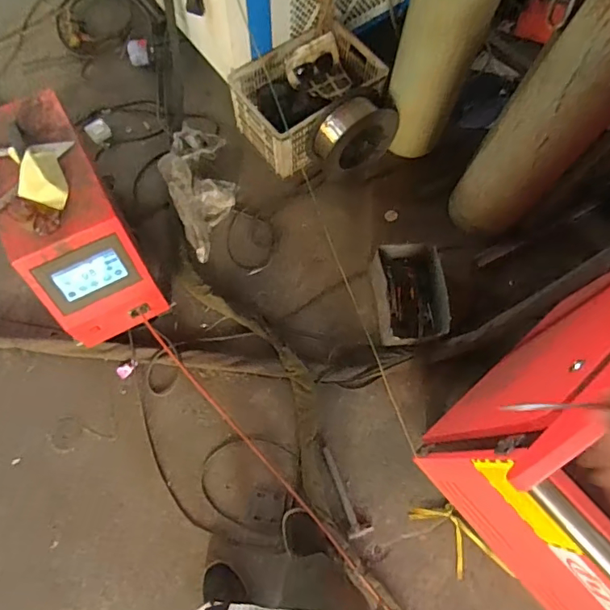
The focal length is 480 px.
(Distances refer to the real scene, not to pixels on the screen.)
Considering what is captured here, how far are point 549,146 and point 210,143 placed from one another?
3.517 feet

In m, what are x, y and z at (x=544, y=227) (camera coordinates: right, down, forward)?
(0.762, -0.245, 1.513)

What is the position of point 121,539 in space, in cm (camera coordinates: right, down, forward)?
(-49.1, 62.7, 127.0)

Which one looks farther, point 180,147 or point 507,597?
point 180,147

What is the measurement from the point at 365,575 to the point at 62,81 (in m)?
2.04

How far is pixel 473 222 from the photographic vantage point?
1.45 metres

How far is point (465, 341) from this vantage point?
4.515ft

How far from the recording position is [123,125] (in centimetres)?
170.5

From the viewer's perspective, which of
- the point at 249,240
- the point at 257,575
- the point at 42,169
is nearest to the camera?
the point at 42,169

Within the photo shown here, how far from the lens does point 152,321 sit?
139.3 centimetres

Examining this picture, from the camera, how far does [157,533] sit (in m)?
1.27

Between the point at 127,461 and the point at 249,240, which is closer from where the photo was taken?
the point at 127,461

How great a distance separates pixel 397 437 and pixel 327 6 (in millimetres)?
1345

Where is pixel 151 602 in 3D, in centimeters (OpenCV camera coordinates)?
(-39.5, 76.4, 122.1)

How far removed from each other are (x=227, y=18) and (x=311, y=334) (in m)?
0.95

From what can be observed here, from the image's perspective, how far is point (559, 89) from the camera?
1079 mm

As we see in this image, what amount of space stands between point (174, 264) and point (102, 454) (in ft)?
1.97

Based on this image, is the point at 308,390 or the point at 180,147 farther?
the point at 180,147

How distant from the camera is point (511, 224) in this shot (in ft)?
4.80

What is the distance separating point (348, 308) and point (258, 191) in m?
0.53

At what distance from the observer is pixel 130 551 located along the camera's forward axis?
1.26m

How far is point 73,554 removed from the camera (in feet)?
4.10

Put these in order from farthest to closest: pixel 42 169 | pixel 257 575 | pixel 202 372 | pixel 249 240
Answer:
1. pixel 249 240
2. pixel 202 372
3. pixel 257 575
4. pixel 42 169
